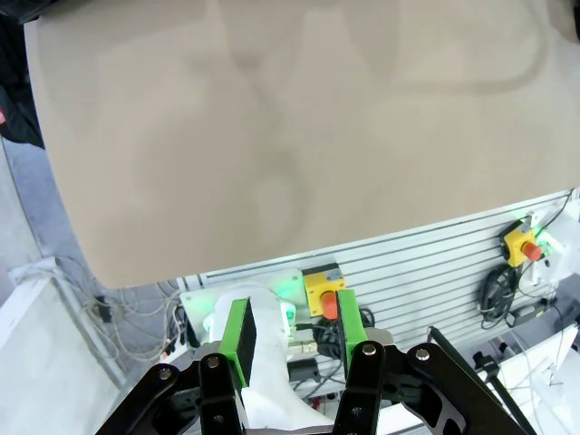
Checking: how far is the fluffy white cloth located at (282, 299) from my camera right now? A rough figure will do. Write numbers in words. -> Not in the image.
Point to a ribbed metal panel. -> (436, 258)
depth from camera for the spot at pixel (566, 121)
A rough figure will do. Write numbers in words. -> Four hundred thirty-four millimetres.
please estimate depth for the spot at pixel (104, 217)
A rough figure will do. Write numbers in words. -> Three hundred ninety-four millimetres.
